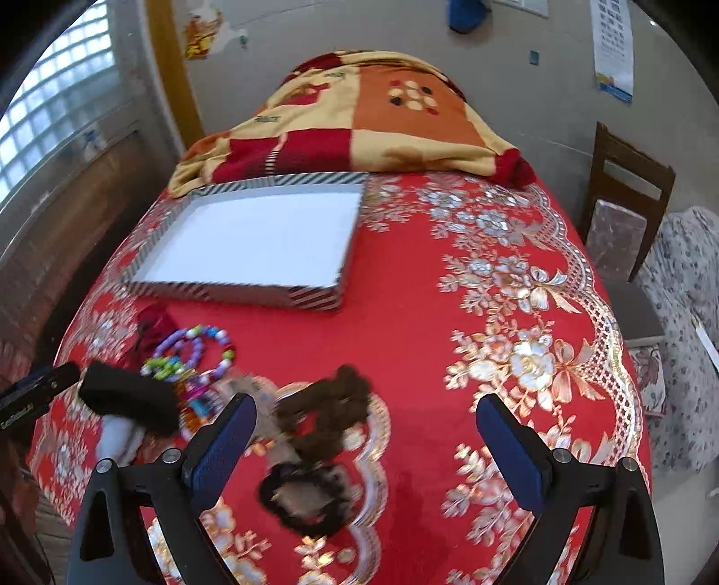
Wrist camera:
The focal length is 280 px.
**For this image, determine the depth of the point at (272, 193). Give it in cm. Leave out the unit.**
40.3

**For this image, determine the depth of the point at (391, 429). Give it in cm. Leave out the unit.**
20.3

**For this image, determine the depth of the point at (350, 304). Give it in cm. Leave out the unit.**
27.4

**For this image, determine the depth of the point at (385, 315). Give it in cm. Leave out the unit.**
26.4

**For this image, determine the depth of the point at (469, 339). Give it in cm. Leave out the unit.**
24.2

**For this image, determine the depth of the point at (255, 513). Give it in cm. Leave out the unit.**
16.6

